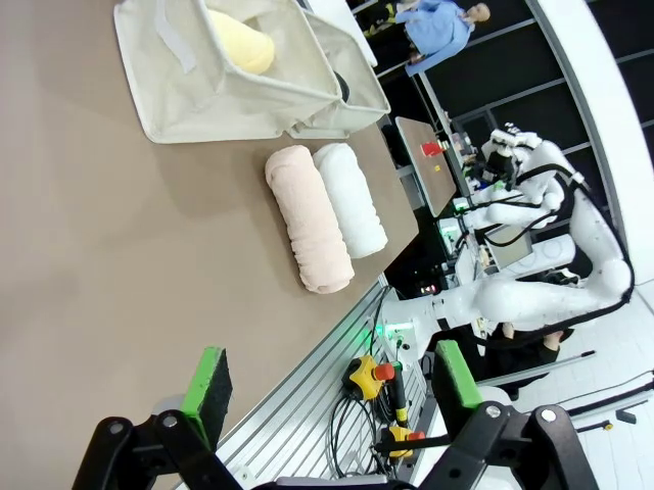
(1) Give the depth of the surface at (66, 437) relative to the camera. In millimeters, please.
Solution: 209 mm
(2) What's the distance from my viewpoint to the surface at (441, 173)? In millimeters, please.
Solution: 2510 mm
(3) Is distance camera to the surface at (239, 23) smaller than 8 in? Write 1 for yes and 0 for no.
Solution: 0
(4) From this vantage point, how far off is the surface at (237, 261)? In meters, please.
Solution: 0.44 m
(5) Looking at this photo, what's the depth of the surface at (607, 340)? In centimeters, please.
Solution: 255 cm
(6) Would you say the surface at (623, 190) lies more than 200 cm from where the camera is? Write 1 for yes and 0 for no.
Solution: 1
